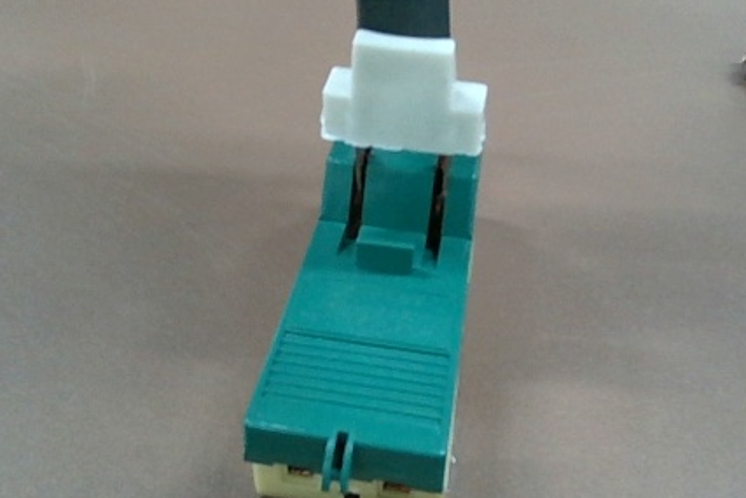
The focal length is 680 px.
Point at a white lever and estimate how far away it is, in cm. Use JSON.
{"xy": [404, 93], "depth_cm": 16.8}
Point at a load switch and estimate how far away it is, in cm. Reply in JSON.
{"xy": [374, 343], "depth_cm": 15.5}
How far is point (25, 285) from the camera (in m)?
0.208
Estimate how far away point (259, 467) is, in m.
0.149
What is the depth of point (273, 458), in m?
0.144
